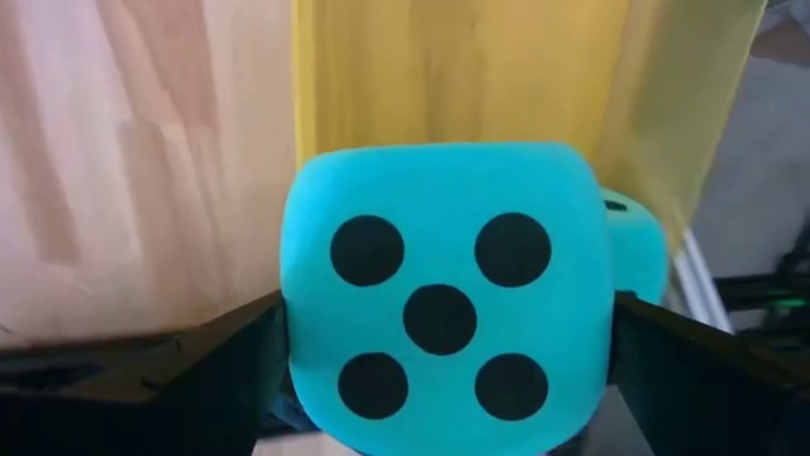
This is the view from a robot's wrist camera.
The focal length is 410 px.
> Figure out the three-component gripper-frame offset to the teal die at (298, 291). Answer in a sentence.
To touch the teal die, the robot must shift its gripper 36 mm to the left, 10 mm up and 12 mm back.
